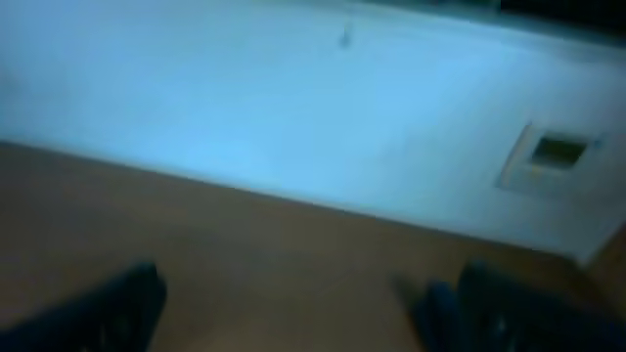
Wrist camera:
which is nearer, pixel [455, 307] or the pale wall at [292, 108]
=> pixel [455, 307]
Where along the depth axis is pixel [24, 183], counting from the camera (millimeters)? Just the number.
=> 558
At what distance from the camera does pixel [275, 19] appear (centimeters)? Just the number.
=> 51.6
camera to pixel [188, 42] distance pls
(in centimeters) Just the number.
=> 55.6
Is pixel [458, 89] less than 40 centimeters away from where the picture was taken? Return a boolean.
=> False
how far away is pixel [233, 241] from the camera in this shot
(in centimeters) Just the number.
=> 52.4
